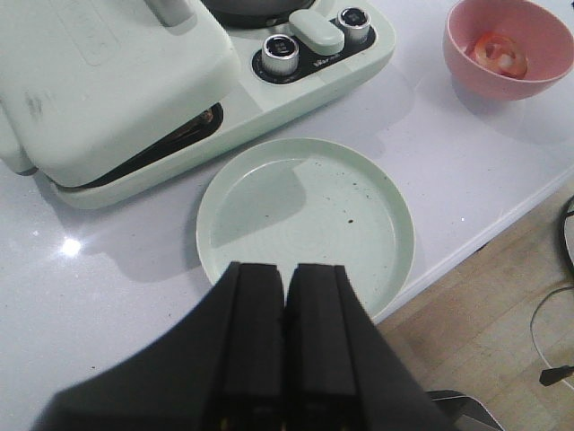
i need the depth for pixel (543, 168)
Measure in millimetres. About 445 mm
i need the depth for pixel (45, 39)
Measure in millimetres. About 332 mm
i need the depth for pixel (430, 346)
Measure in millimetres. About 1134 mm
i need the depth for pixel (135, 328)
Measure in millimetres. About 343 mm
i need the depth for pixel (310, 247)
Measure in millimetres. About 379 mm
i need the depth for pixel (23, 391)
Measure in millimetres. About 316 mm
